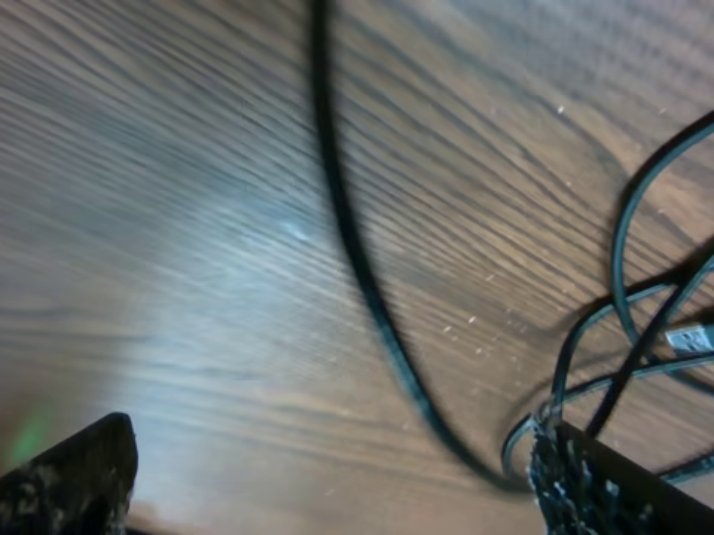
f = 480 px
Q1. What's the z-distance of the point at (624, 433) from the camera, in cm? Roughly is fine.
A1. 25

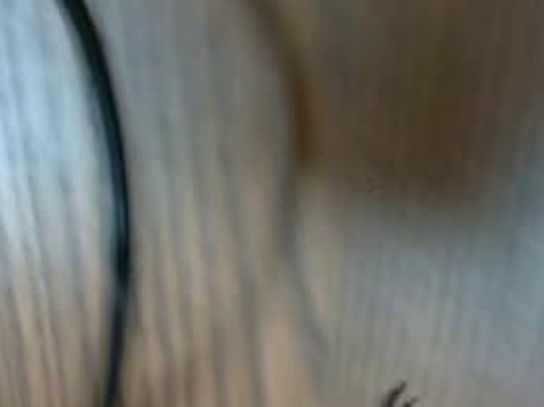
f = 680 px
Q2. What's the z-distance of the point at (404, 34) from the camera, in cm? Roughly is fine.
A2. 14

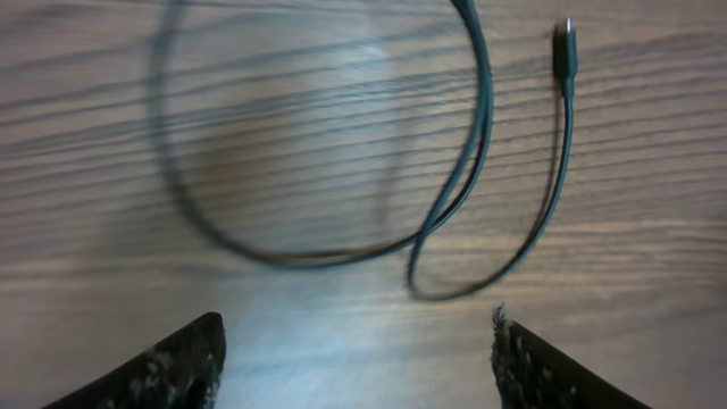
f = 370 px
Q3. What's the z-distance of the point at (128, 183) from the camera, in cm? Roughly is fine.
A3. 18

